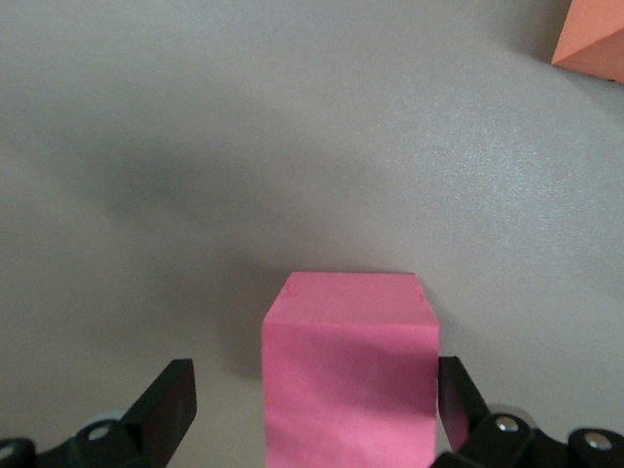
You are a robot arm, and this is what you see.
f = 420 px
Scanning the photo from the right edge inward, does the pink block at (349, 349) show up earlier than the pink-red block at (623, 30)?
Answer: no
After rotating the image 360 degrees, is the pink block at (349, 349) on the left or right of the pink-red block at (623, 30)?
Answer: left
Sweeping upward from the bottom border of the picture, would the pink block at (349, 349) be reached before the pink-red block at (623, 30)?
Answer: yes
